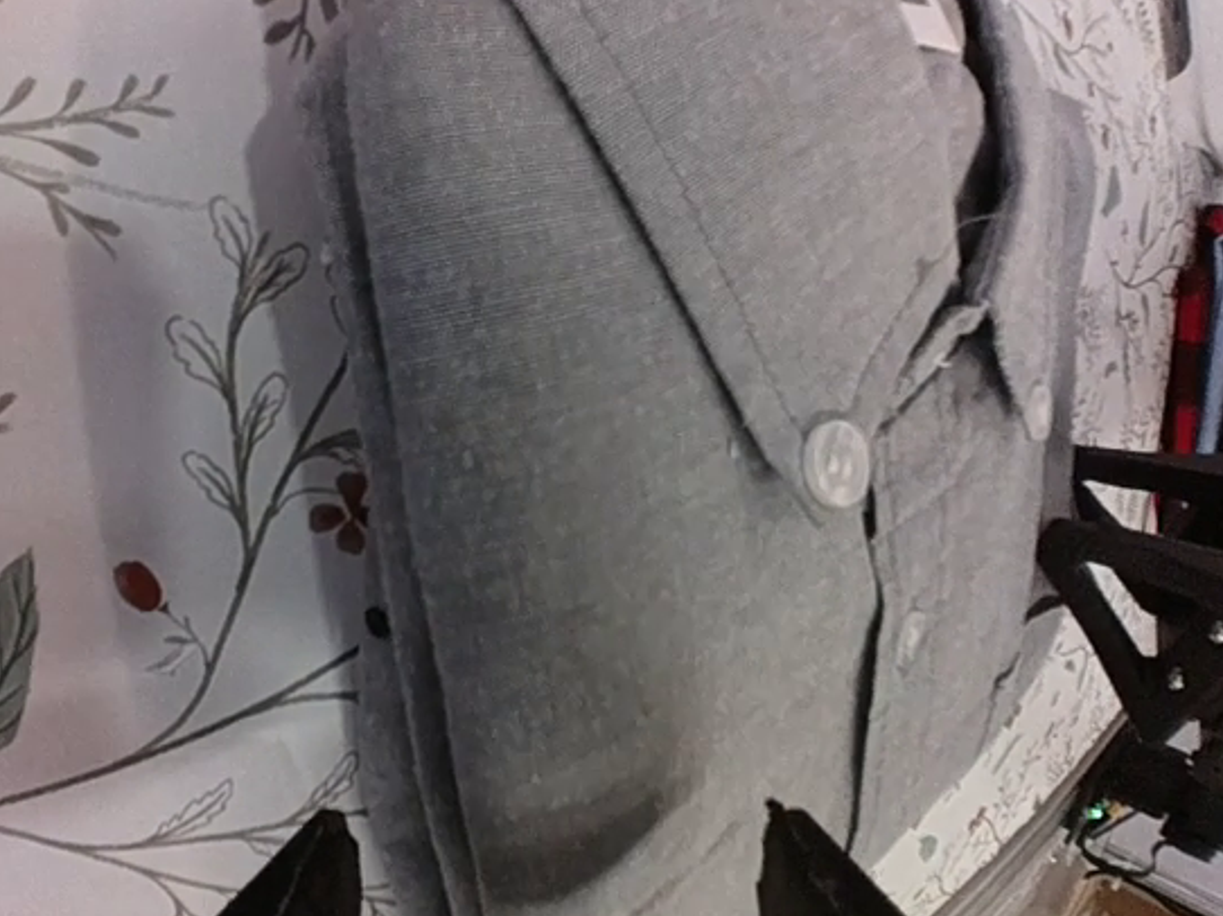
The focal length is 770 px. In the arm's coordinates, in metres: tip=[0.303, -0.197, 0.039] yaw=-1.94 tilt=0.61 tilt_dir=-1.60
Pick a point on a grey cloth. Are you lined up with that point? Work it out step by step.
Grey cloth: at (650, 174)
Where the gripper would land if it went straight down: (528, 814)
Error right in the picture ≈ 0.018 m
Error up in the picture ≈ 0.084 m
Picture right, in the arm's axes = (cos(yaw), sin(yaw)) = (cos(-1.94), sin(-1.94)) = (-0.361, -0.933)
Picture up, in the arm's axes = (-sin(yaw), cos(yaw)) = (0.933, -0.361)
Move = error right · picture right + error up · picture up = 0.018 · (-0.361, -0.933) + 0.084 · (0.933, -0.361) = (0.072, -0.047) m
Goal = tip + move = (0.303, -0.197) + (0.072, -0.047) = (0.375, -0.244) m
Length of the move = √(0.072² + (-0.047)²) = 0.086 m
Lined up (within 0.02 m)? 0.086 ≥ 0.02, so no
